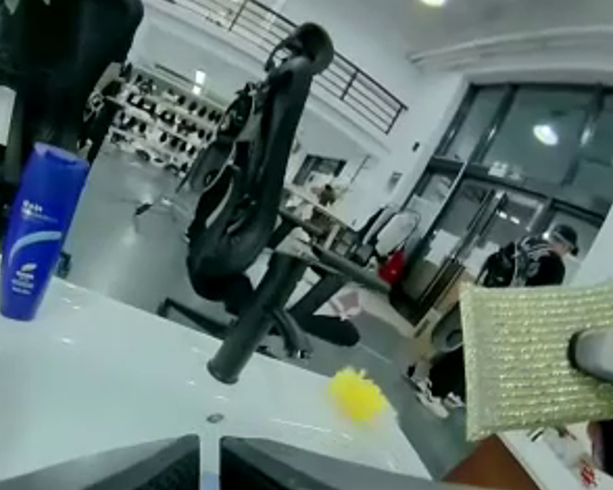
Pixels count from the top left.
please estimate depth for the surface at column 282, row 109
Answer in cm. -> 76.8cm
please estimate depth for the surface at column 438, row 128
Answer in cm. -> 565.4cm
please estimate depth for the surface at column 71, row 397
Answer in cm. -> 20.8cm
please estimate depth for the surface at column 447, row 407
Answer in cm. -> 230.3cm
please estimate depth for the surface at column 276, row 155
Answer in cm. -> 77.4cm
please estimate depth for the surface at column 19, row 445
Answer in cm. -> 14.0cm
